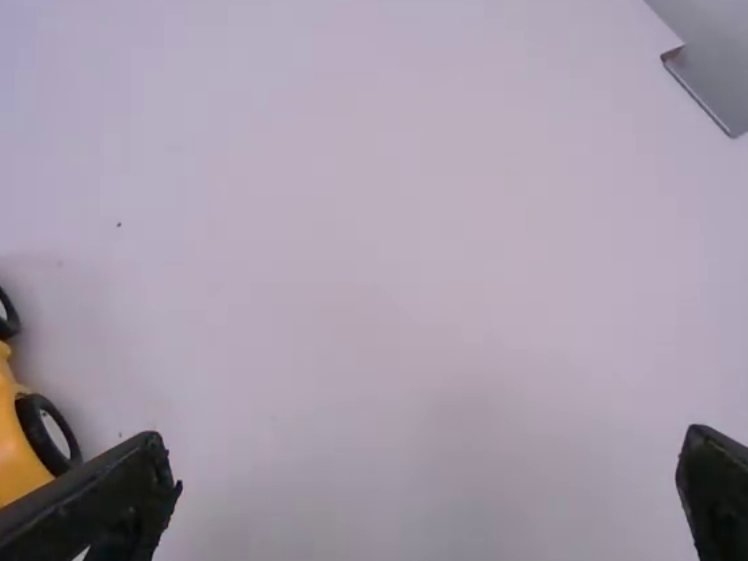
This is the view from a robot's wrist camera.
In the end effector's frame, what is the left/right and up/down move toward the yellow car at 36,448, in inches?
It's 3.9 inches to the left and 1.0 inches down.
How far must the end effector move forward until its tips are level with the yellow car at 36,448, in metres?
The yellow car at 36,448: 0.028 metres.
